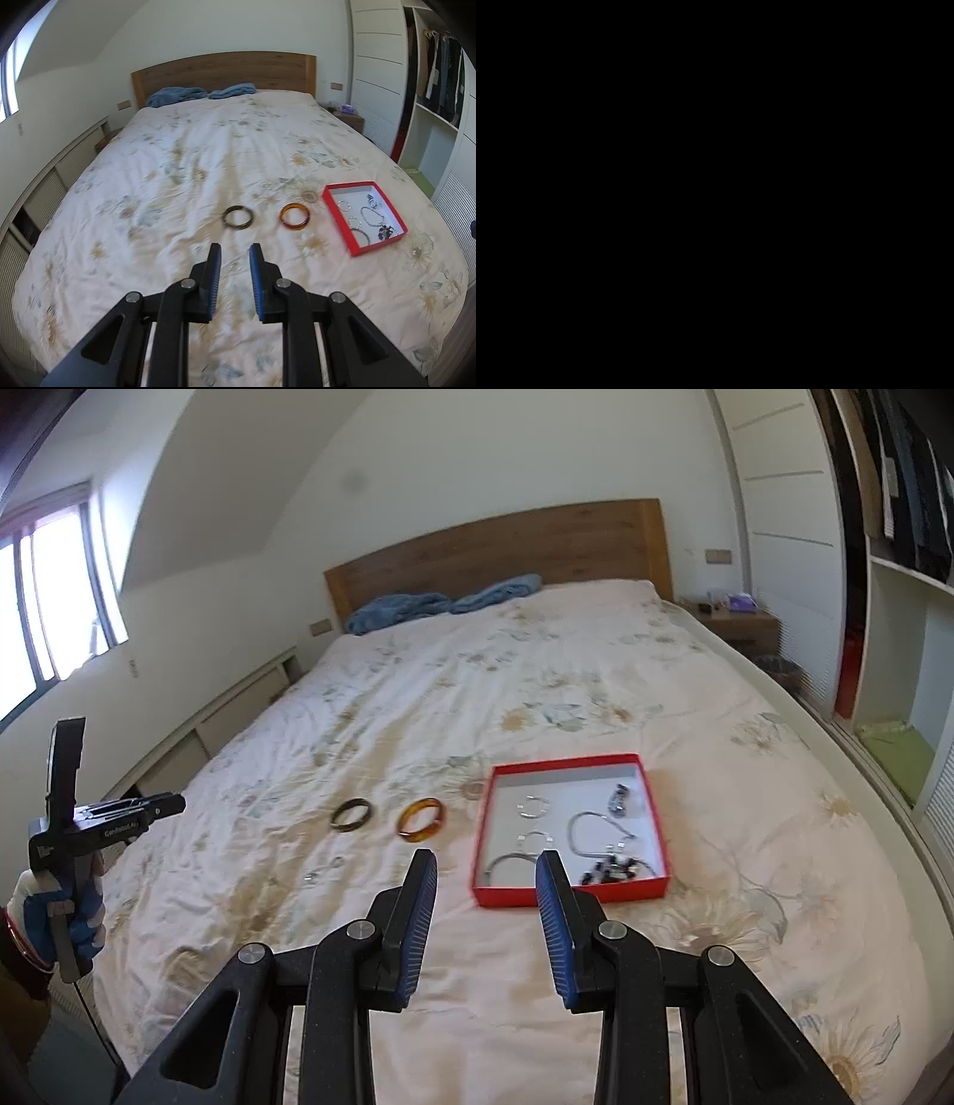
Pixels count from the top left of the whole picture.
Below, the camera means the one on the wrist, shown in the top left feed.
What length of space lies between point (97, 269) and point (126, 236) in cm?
12.3

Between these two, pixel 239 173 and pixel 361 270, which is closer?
pixel 361 270

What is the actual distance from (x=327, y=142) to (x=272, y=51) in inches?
51.24

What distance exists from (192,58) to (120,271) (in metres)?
1.798

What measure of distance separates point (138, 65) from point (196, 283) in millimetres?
2067

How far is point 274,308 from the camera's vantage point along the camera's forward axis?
6.8 cm

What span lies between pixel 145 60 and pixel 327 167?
6.187ft

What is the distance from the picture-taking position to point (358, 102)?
148.4 cm

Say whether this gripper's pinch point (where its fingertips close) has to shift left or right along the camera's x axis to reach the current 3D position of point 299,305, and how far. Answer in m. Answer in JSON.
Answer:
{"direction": "right", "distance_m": 0.027}

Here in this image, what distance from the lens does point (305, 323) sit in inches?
2.13

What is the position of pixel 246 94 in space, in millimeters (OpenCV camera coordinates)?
(84, -840, 1269)

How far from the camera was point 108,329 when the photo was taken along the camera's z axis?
0.046 m

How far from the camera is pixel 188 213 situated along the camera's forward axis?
463 mm

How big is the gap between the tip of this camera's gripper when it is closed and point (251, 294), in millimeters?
231

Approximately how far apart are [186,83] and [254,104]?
801 millimetres

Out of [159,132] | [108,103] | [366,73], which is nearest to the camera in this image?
[159,132]

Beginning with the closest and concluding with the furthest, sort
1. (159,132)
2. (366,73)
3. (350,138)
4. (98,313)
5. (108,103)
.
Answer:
(98,313), (350,138), (159,132), (366,73), (108,103)

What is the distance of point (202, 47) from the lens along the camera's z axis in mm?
1256

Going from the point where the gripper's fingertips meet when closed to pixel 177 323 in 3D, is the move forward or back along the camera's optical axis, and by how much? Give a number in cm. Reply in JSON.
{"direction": "back", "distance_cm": 7.6}

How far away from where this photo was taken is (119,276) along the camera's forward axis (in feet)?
1.063

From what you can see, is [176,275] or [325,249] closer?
[176,275]

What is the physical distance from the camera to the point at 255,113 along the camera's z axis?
3.533 feet

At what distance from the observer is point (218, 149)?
715 millimetres

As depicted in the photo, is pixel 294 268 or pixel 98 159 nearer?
pixel 294 268

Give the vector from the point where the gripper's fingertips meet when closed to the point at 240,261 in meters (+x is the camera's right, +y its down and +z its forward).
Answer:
(0.009, 0.091, 0.239)

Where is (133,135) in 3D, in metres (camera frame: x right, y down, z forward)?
(-0.698, -0.446, 1.045)

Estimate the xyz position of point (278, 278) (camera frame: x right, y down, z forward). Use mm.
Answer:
(22, 40, 88)
